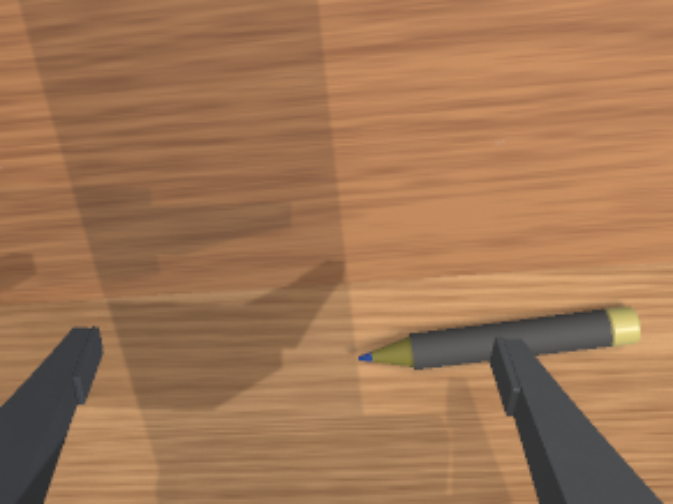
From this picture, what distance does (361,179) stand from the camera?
9.77 inches

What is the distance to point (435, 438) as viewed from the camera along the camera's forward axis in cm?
32.4

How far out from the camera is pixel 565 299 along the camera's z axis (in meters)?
0.282

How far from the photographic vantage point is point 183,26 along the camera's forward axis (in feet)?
0.711

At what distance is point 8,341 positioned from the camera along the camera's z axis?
28.7cm

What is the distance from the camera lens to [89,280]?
26.9 centimetres

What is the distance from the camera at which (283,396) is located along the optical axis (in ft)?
1.010
